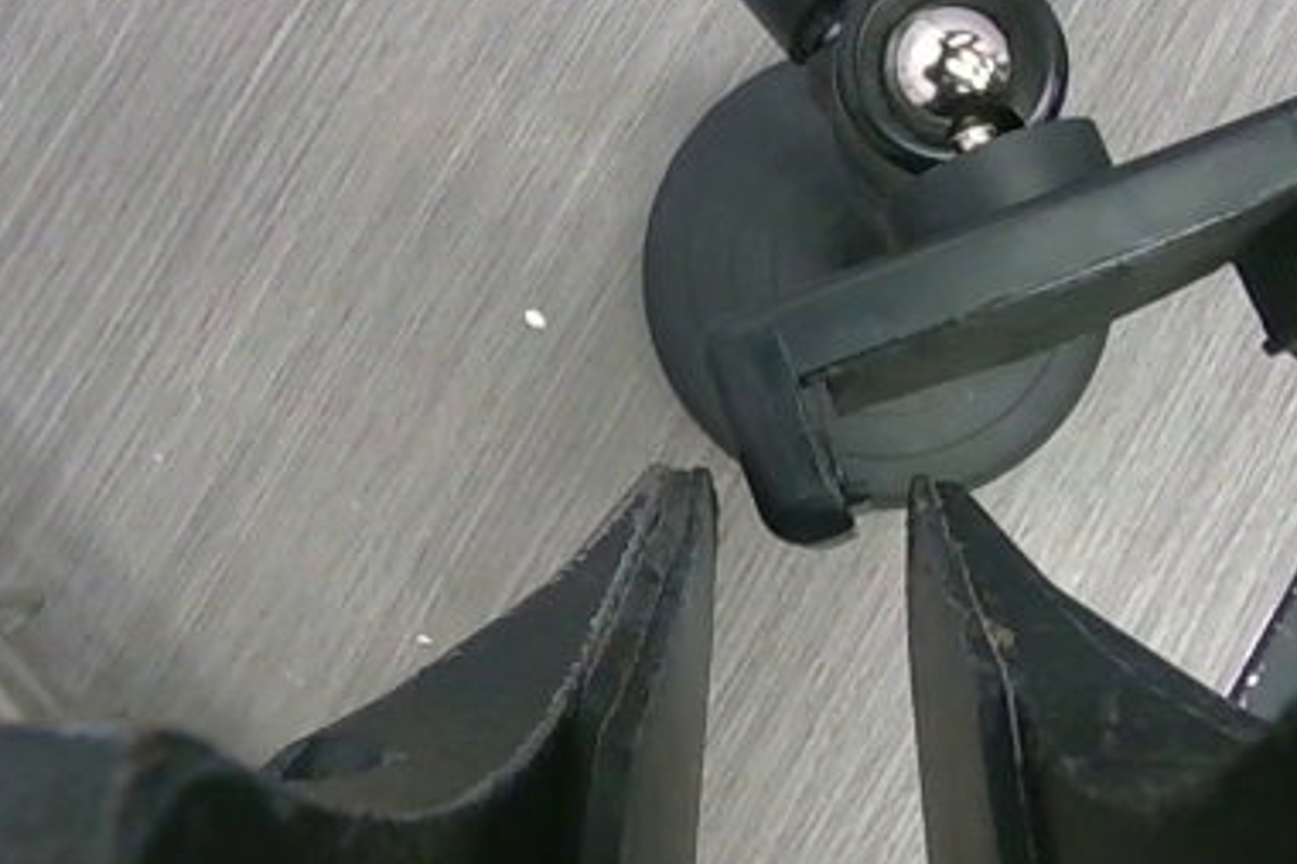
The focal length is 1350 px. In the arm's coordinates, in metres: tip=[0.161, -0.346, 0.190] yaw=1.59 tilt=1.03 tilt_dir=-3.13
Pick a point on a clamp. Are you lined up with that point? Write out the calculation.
Clamp: at (1056, 278)
Where the gripper would land, going straight down: (805, 505)
Error right in the picture: about 0.025 m
Error up in the picture: about 0.022 m
Picture right, in the arm's axes = (cos(yaw), sin(yaw)) = (cos(1.59), sin(1.59)) = (-0.019, 1.000)
Picture up, in the arm's axes = (-sin(yaw), cos(yaw)) = (-1.000, -0.019)
Move = error right * picture right + error up * picture up = 0.025 * (-0.019, 1.000) + 0.022 * (-1.000, -0.019) = (-0.022, 0.025) m
Goal = tip + move = (0.161, -0.346) + (-0.022, 0.025) = (0.139, -0.321) m
Distance to move = sqrt((-0.022)^2 + 0.025^2) = 0.033 m
Lined up (within 0.02 m)? 0.033 >= 0.02, so no
